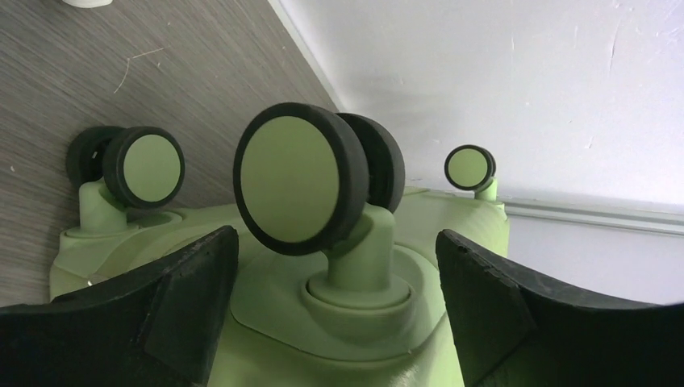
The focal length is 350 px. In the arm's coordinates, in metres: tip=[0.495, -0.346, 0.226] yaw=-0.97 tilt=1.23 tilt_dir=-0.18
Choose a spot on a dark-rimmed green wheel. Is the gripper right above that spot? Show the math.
Dark-rimmed green wheel: pixel (300, 165)
Where the gripper would land: (116, 208)
Gap right in the picture ≈ -0.032 m, ignoring height (the point only appears right of the landing spot because of the viewpoint)
Gap up in the picture ≈ 0.031 m
Picture right, in the arm's axes = (cos(yaw), sin(yaw)) = (cos(-0.97), sin(-0.97)) = (0.565, -0.825)
Picture up, in the arm's axes = (-sin(yaw), cos(yaw)) = (0.825, 0.565)
Move = gap right · picture right + gap up · picture up = -0.032 · (0.565, -0.825) + 0.031 · (0.825, 0.565) = (0.007, 0.044) m
Goal = tip + move = (0.495, -0.346) + (0.007, 0.044) = (0.502, -0.302) m
Length of the move = √(0.007² + 0.044²) = 0.045 m
Lined up (within 0.02 m)? 0.045 ≥ 0.02, so no
